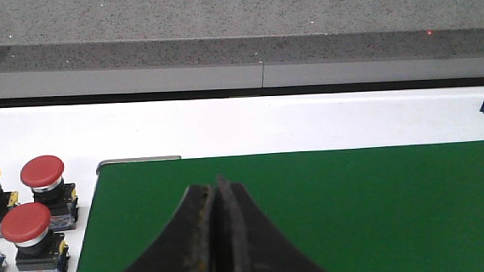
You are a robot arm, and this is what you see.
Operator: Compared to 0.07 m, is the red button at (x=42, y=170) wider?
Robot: no
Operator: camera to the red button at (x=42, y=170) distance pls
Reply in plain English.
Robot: I'd say 0.383 m.
